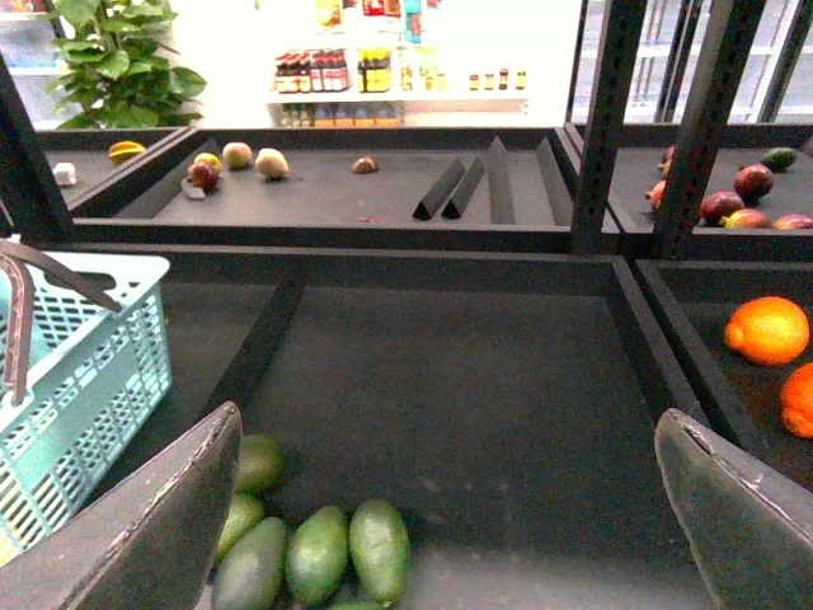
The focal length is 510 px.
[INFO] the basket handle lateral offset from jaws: Left by 31 centimeters.
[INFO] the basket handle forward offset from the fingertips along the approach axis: 27 centimeters.
